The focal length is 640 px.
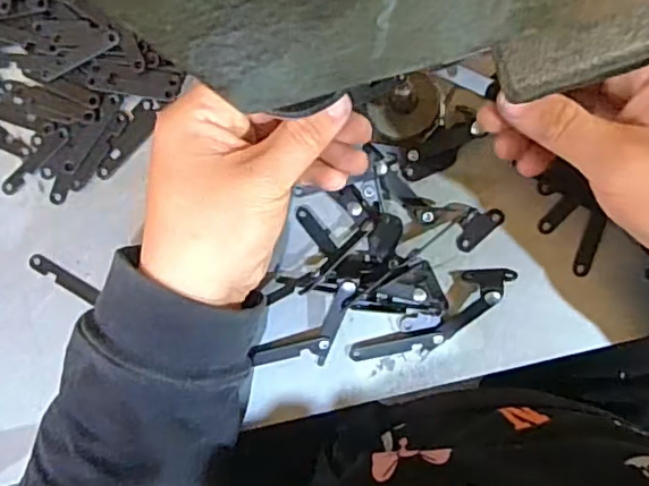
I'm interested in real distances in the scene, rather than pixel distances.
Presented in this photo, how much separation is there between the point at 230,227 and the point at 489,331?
159 mm

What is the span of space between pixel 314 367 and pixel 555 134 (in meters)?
0.181

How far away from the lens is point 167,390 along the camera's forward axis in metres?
0.277

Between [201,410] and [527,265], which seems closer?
[201,410]

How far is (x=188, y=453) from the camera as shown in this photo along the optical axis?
29.3 cm

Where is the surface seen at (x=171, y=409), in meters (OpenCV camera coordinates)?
(-0.066, 0.072, 0.281)

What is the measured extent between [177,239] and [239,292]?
4.5cm

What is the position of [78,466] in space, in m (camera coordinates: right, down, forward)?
(-0.106, 0.096, 0.282)

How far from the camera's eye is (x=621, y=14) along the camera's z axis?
153mm

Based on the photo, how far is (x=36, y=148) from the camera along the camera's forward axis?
1.226 ft

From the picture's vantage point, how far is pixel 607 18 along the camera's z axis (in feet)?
0.513

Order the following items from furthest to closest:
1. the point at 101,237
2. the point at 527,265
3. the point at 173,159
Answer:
the point at 101,237 → the point at 527,265 → the point at 173,159

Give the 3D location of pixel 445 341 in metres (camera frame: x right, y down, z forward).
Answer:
(0.066, 0.054, 0.344)

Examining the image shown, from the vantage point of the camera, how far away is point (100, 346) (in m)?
0.279

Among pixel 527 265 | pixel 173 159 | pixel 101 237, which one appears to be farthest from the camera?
pixel 101 237

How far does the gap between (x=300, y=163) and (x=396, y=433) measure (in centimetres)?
27.8

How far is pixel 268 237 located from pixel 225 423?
9.9 cm

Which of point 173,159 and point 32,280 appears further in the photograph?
point 32,280

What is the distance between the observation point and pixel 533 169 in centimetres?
27.9

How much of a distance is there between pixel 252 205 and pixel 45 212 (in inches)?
6.61

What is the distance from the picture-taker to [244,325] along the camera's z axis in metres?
0.291

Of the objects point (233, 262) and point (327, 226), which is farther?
point (327, 226)

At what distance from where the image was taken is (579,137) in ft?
0.807
